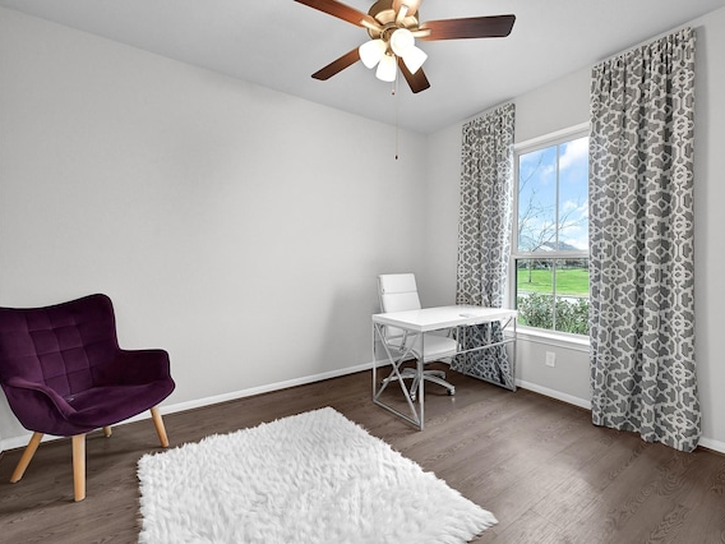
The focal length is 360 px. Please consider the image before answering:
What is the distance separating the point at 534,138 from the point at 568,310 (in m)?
1.57

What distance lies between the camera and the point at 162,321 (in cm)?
278

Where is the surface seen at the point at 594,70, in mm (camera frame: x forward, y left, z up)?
(2665, -1762, 1526)

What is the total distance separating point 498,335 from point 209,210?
9.24 feet

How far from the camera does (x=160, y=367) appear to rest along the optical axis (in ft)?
7.69

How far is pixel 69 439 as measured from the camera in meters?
2.50

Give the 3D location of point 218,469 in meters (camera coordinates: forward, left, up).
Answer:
(2.06, 0.81, -1.12)

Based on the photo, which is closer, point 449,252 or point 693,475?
point 693,475

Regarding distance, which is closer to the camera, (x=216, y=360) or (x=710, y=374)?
(x=710, y=374)

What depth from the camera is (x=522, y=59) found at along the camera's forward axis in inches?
106

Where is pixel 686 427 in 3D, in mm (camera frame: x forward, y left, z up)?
(2172, -2022, -968)

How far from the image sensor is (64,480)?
202 centimetres

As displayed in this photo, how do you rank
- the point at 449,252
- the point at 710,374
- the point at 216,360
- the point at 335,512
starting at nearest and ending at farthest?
the point at 335,512 < the point at 710,374 < the point at 216,360 < the point at 449,252

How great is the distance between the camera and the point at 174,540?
155 cm

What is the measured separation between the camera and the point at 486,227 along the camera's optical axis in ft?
11.4

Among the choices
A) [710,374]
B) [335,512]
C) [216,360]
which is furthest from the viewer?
[216,360]

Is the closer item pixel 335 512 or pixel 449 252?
pixel 335 512

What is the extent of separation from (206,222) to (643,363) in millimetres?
3373

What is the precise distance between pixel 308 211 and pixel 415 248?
144 centimetres

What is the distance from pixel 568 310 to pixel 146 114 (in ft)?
12.4

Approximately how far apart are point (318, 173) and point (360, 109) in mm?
790

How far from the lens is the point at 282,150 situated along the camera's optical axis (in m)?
3.30

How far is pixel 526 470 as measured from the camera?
6.69 feet
